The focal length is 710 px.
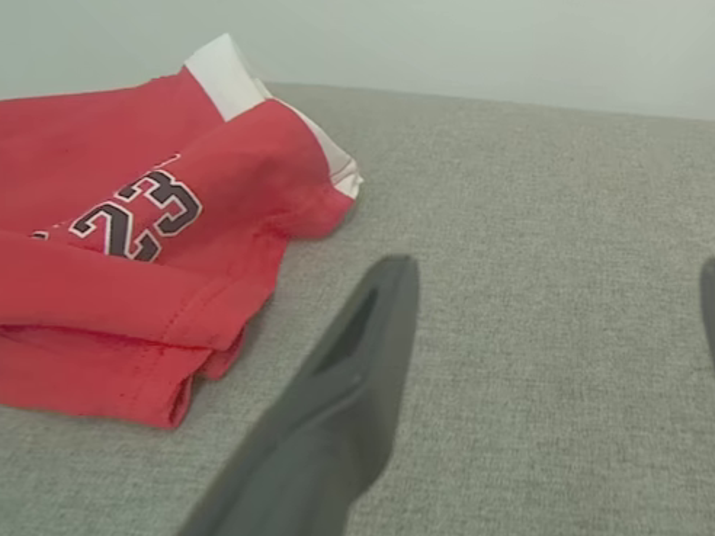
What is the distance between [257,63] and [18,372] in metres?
0.471

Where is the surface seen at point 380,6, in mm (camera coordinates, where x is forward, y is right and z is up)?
(609, 20, 225)

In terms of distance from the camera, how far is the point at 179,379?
0.237m

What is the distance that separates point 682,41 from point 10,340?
1.715ft

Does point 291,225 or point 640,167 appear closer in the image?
point 291,225

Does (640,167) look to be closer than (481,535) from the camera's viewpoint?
No

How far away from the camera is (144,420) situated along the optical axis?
237 mm

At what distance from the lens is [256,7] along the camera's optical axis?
64.4cm

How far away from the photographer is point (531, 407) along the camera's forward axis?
22.2 centimetres

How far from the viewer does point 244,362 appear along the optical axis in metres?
0.257

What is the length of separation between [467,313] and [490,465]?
67 mm

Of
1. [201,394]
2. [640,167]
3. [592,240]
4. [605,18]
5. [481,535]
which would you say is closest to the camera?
[481,535]

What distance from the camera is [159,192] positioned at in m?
0.264

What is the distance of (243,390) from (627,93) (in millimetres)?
472

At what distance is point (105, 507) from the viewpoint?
0.223 meters

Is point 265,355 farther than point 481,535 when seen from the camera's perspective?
Yes

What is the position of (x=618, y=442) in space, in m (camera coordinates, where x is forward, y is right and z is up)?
(0.206, 0.080, -0.054)

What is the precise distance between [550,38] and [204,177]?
41.0 centimetres

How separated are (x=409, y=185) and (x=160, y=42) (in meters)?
0.433

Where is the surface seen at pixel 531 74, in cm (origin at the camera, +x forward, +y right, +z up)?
(59.9, 15.1, 17.2)

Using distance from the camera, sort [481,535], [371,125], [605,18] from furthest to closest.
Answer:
1. [605,18]
2. [371,125]
3. [481,535]

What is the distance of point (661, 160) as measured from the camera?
0.348m

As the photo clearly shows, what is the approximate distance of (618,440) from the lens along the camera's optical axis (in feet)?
0.678
